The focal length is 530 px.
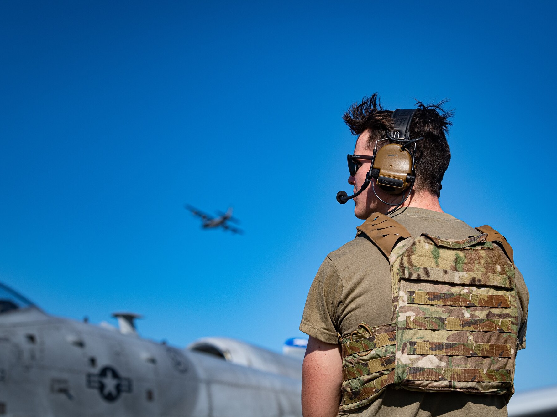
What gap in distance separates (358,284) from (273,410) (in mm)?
7628

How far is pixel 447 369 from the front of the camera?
2.01m

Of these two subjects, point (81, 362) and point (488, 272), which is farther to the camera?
point (81, 362)

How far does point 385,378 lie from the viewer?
6.53 ft

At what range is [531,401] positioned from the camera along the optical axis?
7.83m

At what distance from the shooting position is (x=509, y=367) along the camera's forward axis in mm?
2148

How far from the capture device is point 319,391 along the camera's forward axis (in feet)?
6.99

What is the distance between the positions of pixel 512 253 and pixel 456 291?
0.40 metres

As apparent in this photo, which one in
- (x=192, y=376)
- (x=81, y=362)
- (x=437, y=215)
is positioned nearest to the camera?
(x=437, y=215)

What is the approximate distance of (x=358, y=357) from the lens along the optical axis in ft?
6.75

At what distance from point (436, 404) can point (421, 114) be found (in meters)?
1.33

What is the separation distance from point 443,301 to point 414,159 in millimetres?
697

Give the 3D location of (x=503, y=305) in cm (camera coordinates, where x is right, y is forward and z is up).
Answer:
(91, 216, -39)

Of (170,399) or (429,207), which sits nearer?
(429,207)

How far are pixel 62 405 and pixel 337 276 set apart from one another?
532 cm

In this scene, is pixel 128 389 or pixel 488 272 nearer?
pixel 488 272

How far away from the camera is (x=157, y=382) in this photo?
736 centimetres

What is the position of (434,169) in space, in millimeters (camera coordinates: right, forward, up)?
(739, 2519, 184)

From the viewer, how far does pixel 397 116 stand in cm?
255

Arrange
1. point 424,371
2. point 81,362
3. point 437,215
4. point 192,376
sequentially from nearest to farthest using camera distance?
point 424,371
point 437,215
point 81,362
point 192,376

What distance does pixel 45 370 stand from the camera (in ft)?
20.1

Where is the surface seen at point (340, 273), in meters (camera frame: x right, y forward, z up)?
(0.25, 2.11, -0.26)

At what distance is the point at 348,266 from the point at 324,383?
0.49 meters
